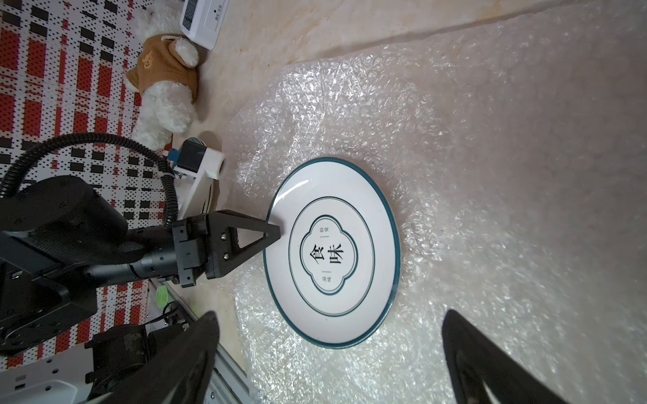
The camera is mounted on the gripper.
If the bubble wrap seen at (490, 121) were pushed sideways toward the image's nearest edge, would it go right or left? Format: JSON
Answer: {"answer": "right"}
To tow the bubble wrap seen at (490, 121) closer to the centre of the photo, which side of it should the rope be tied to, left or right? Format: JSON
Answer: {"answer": "left"}
